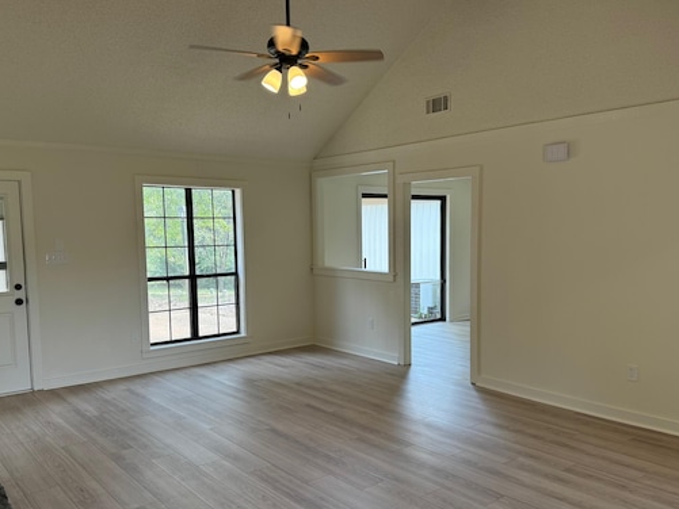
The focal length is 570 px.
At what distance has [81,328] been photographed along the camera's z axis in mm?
5831

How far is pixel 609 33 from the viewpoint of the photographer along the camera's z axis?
439cm

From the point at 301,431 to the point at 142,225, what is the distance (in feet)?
10.0

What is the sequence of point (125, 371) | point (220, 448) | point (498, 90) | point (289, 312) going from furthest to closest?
point (289, 312) > point (125, 371) > point (498, 90) > point (220, 448)

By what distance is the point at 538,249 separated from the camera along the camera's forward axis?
194 inches

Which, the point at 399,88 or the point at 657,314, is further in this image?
the point at 399,88

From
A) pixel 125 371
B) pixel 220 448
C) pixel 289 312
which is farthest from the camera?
pixel 289 312

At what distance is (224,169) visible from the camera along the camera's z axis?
22.3 feet

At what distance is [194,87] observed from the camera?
17.7 ft

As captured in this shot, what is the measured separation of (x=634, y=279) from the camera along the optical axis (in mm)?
4335

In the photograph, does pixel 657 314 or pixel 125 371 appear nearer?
pixel 657 314

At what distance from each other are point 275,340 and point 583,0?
4.95 metres

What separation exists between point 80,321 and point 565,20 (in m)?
5.25

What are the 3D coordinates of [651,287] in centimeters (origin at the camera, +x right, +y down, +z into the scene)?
(234, 25, 425)

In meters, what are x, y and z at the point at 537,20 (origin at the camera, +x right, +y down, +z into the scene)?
(1.64, -1.93, 4.82)

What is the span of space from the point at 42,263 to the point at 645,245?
5337 millimetres

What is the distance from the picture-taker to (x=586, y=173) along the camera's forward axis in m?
4.60

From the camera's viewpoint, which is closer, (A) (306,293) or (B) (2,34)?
(B) (2,34)

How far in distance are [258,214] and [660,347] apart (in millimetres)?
4589

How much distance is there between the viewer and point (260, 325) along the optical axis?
23.4 ft

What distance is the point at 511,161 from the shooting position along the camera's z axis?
511cm

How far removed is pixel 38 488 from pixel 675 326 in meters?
4.46

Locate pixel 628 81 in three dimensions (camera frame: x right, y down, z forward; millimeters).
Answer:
(2161, -1289, 4321)
